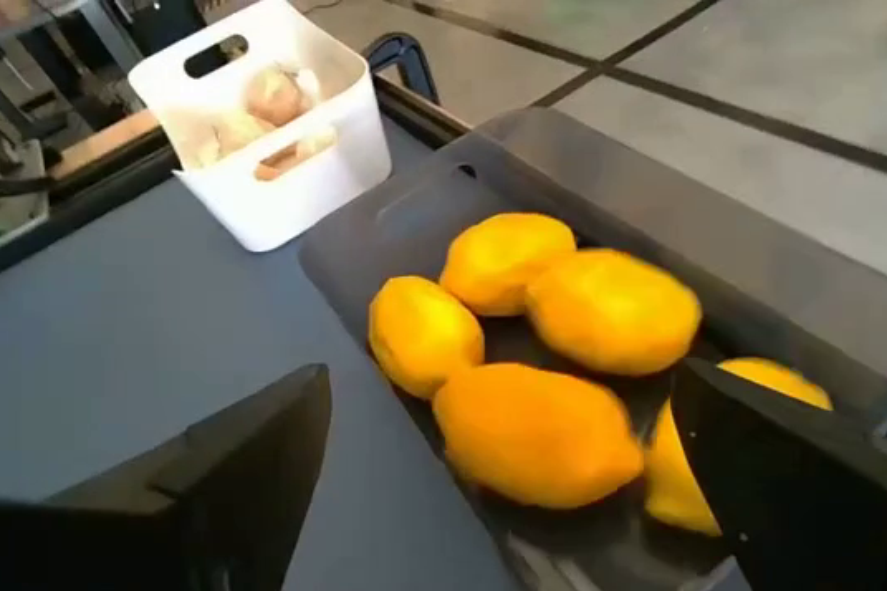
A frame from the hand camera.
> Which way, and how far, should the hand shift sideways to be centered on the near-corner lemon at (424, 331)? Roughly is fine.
Left: 2 cm
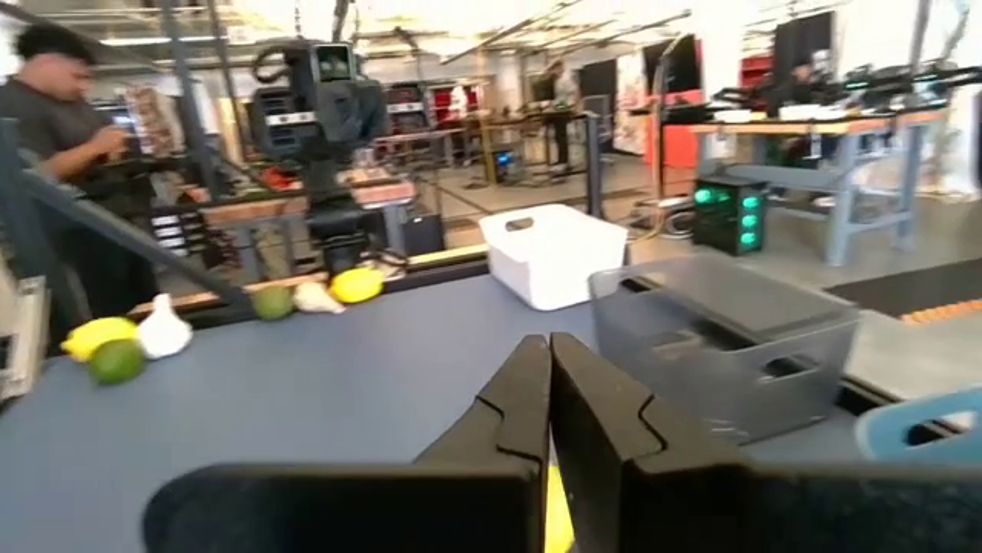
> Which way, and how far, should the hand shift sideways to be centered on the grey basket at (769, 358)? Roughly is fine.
Right: 18 cm
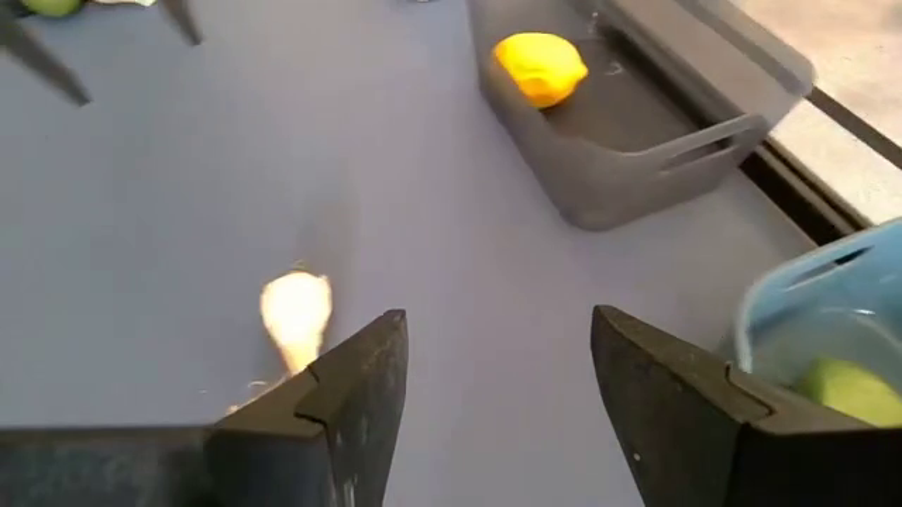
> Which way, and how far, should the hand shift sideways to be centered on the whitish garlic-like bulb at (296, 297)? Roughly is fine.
Left: 9 cm
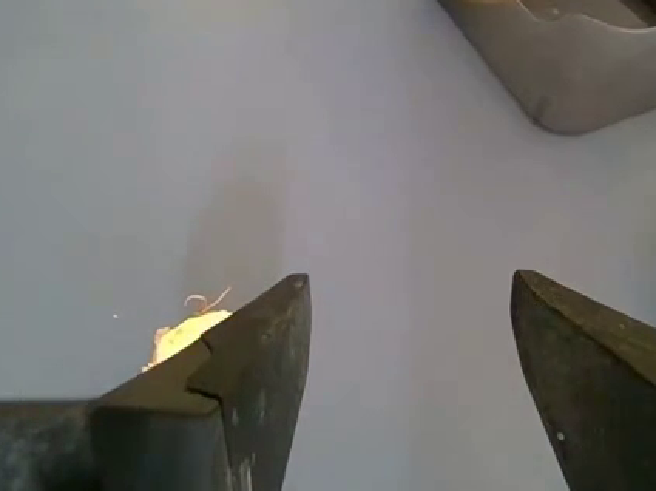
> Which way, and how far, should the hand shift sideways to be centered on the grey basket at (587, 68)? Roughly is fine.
Right: 10 cm
